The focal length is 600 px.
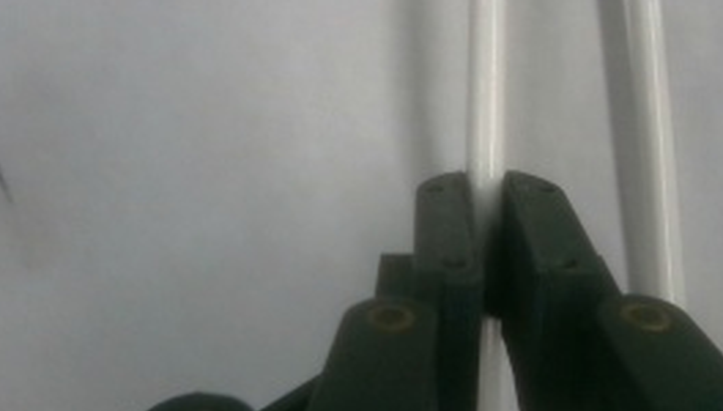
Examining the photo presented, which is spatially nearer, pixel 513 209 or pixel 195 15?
pixel 513 209

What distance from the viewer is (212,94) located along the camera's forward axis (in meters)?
0.127

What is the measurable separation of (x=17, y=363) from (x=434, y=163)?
94 millimetres

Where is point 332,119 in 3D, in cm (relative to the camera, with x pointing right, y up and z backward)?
(-0.6, 1.9, -12.8)

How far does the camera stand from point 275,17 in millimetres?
127

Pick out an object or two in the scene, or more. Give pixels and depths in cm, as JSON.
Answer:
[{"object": "slim white chopstick", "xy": [486, 17], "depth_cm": 12.7}]

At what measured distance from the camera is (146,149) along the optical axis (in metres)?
0.128

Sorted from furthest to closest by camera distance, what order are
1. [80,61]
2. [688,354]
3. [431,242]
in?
1. [80,61]
2. [431,242]
3. [688,354]

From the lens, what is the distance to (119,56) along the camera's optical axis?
0.127m

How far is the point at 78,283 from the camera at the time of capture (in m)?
0.129

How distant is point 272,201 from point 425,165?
3.3cm

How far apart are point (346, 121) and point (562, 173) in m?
0.050

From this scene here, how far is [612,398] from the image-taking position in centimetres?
6.3

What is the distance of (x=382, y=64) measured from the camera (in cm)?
12.8

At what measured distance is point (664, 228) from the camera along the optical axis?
13.1cm

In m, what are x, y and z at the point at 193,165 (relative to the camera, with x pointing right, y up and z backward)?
(-0.034, 0.008, -0.128)

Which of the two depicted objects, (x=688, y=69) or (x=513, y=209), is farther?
(x=688, y=69)

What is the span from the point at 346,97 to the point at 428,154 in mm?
22
